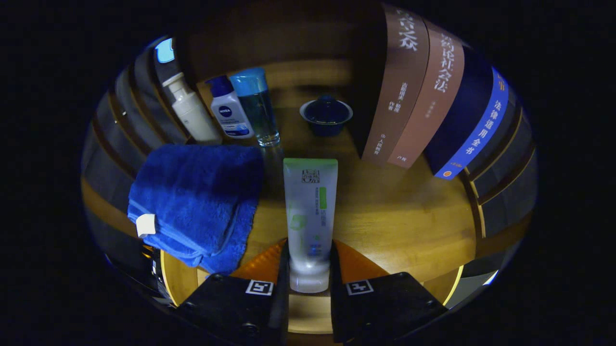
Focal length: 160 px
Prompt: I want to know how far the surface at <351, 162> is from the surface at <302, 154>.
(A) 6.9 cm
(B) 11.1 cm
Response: (A)

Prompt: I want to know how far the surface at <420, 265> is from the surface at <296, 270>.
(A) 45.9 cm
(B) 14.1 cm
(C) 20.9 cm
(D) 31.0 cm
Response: (B)

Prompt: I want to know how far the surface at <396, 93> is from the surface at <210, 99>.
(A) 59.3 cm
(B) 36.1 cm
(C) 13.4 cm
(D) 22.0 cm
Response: (B)

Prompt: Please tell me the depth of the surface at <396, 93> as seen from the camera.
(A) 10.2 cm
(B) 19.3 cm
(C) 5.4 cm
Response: (A)

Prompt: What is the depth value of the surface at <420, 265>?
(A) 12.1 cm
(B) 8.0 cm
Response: (A)

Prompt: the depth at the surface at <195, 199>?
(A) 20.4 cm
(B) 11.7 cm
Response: (B)

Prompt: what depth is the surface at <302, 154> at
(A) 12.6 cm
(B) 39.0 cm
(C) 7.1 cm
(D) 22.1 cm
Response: (D)

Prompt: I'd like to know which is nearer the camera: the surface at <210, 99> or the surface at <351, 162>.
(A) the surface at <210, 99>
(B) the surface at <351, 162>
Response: (B)

